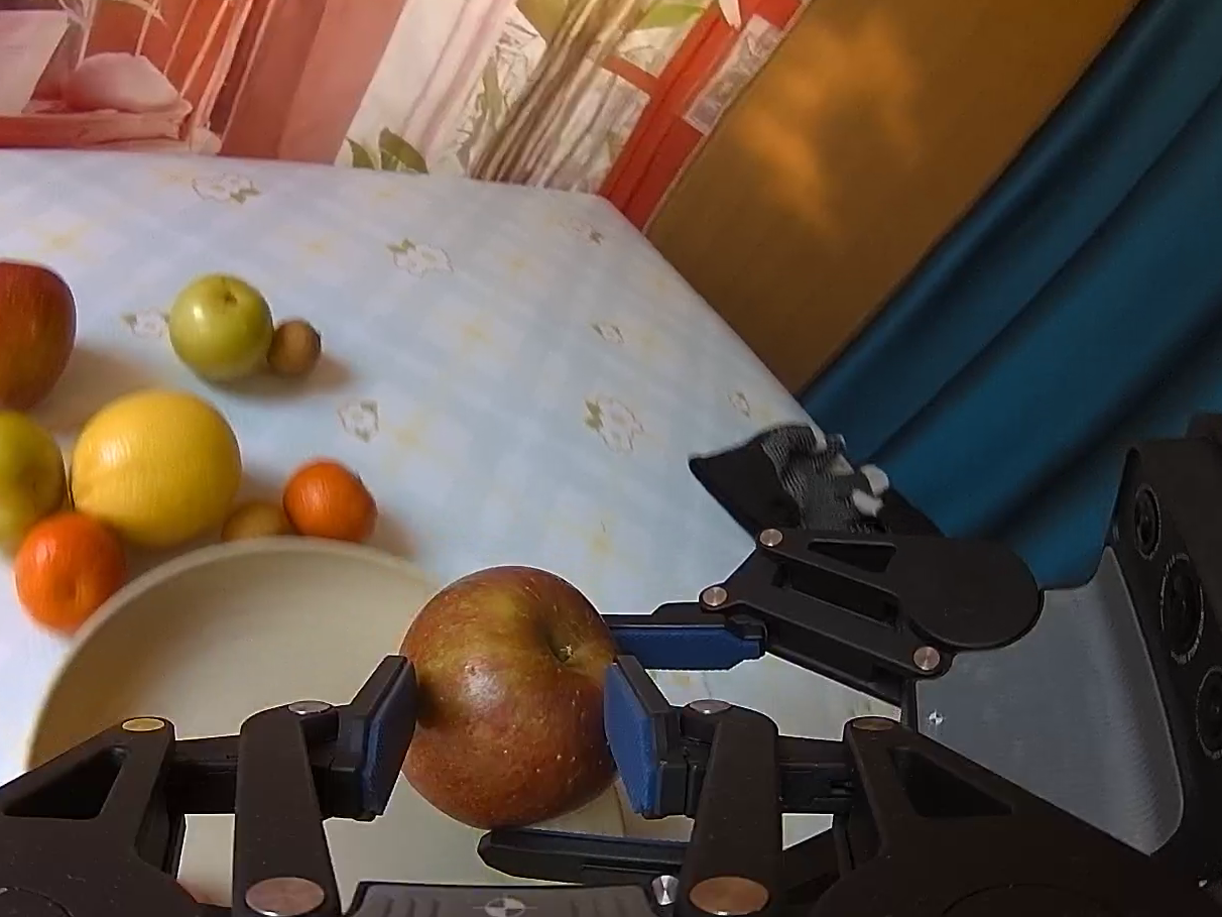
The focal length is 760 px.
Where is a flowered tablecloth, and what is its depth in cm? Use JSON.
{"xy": [421, 339], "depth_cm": 41.4}
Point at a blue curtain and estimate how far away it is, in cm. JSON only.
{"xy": [1127, 268], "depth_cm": 53.3}
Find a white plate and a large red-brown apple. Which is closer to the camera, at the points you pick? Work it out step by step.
White plate: pixel (240, 621), depth ≈ 24.8 cm
Large red-brown apple: pixel (512, 697), depth ≈ 15.2 cm
Compare the depths: 15.2 < 24.8
Closer to the camera: large red-brown apple
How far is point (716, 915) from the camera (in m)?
0.054
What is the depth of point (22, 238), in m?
0.320
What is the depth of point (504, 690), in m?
0.153
